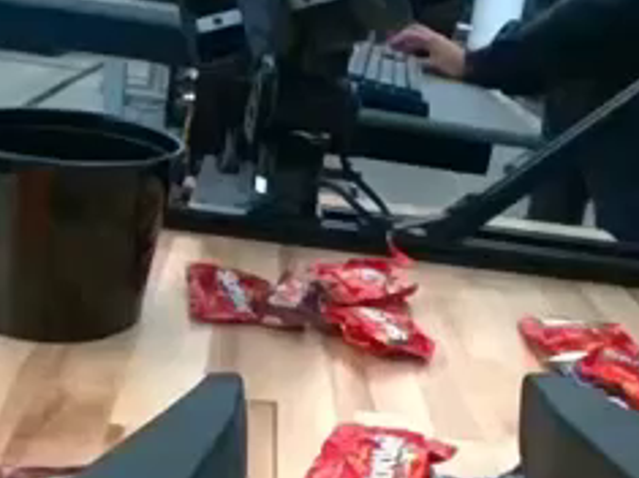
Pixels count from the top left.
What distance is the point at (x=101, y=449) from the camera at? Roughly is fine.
Looks like 426 mm.
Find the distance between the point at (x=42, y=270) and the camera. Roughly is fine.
Approximately 503 mm.
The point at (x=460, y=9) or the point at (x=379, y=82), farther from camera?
The point at (x=379, y=82) is deeper.
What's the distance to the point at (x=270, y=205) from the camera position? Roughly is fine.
I'd say 764 mm.
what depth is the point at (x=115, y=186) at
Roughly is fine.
About 494 mm from the camera.
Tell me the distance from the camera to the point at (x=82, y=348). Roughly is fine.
Depth: 523 mm.
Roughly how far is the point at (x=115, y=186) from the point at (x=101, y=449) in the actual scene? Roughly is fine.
Somewhere around 149 mm.
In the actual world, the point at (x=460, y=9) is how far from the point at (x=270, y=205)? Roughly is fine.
I'd say 263 mm.
